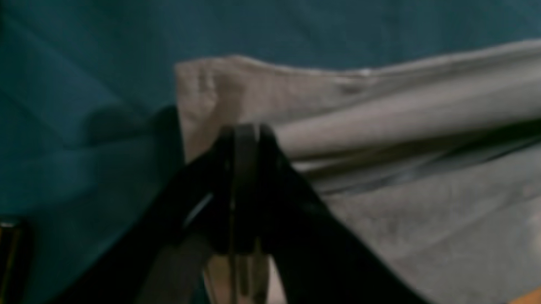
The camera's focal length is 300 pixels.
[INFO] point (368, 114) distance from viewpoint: 0.165 m
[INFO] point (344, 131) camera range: 0.162 m
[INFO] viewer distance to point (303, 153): 0.157 m
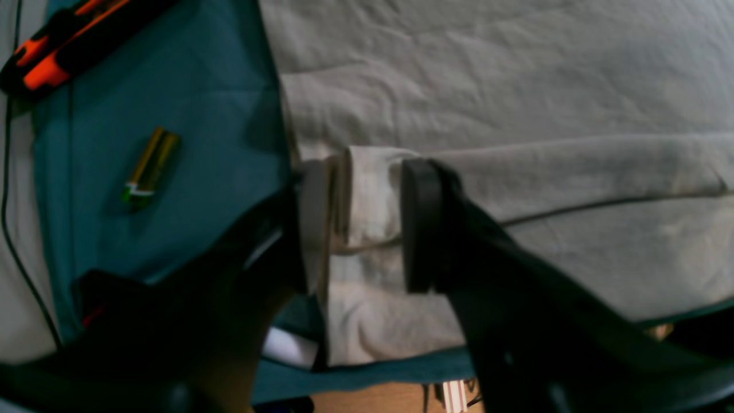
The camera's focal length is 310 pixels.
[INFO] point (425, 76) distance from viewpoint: 0.208 m
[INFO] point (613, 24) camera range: 0.215 m
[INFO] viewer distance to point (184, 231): 0.198 m
